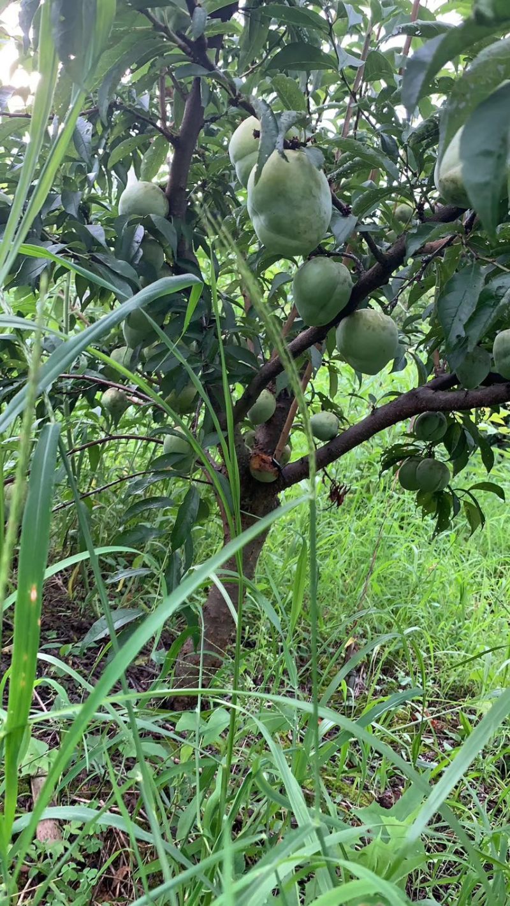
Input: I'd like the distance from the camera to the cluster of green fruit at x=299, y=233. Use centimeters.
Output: 48.1 cm
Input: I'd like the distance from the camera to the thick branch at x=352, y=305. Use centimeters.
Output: 57.0 cm
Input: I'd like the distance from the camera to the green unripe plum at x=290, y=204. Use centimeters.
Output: 46.9 cm
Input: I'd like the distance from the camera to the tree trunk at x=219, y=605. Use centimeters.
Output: 70.5 cm
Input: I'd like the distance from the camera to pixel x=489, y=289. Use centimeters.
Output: 48.3 cm
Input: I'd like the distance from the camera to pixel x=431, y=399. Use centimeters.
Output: 61.2 cm
